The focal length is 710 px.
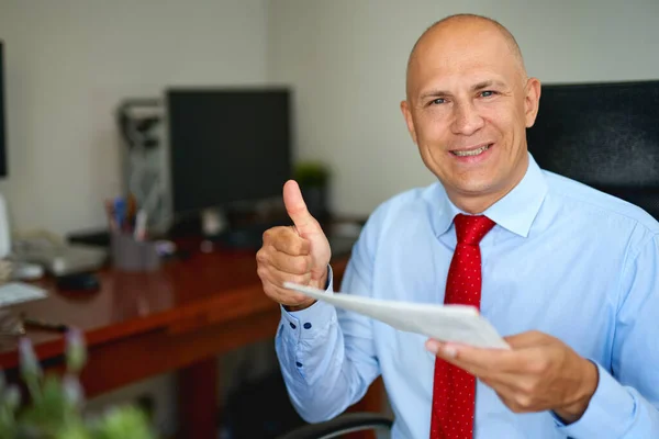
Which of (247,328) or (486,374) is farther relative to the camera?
(247,328)

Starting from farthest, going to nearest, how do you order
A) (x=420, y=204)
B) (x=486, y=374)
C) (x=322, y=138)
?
(x=322, y=138) → (x=420, y=204) → (x=486, y=374)

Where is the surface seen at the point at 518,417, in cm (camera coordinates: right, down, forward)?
(30, 32, 114)

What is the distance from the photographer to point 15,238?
6.72ft

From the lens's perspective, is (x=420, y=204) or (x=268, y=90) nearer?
(x=420, y=204)

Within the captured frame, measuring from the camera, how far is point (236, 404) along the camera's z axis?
254 centimetres

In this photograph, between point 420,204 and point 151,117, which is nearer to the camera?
point 420,204

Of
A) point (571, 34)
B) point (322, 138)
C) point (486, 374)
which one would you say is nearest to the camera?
point (486, 374)

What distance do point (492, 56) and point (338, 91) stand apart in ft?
5.18

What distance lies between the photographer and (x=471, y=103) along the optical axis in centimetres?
117

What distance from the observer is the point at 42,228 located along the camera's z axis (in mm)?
2207

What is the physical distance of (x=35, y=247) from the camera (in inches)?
77.9

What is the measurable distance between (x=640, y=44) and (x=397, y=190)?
1.18 metres

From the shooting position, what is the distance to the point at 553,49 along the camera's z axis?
1.68 meters

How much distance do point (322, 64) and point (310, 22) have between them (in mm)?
163

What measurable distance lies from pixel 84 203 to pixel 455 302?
5.09 feet

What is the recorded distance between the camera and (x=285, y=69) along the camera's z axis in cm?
288

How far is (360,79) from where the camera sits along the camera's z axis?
8.48ft

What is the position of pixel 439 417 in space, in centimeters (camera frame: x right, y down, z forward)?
(18, 32, 116)

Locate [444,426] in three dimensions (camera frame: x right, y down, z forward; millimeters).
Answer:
(186, 335, 1152)

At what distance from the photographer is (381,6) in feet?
7.70

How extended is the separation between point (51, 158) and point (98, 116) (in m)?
0.22

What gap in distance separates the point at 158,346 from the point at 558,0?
4.05ft
